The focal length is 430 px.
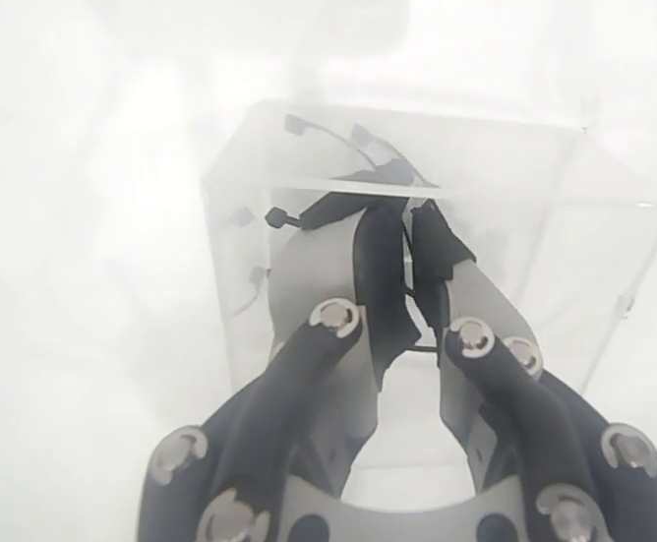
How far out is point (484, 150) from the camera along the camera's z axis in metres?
0.117

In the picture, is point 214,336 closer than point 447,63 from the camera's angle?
No

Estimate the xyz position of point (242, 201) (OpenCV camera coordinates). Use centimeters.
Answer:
(-2.3, -2.1, 13.3)

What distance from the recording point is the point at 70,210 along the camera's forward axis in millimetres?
139

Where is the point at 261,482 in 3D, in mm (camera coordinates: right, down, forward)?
(-8, 30, 72)

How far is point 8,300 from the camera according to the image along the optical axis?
16.0 centimetres

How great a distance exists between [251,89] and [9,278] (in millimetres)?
97

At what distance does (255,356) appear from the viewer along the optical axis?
171 mm

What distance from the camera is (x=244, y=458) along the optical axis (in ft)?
0.246

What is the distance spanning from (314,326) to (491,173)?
0.070m

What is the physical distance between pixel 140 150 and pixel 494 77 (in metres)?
0.096

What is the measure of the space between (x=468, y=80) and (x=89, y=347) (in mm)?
151

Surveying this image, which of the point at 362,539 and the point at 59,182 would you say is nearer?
the point at 362,539

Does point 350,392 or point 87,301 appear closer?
point 350,392

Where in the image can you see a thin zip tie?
(277, 216)

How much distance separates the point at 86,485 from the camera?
0.729ft

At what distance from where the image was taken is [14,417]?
19.5 cm

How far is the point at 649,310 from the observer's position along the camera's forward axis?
15.0 cm
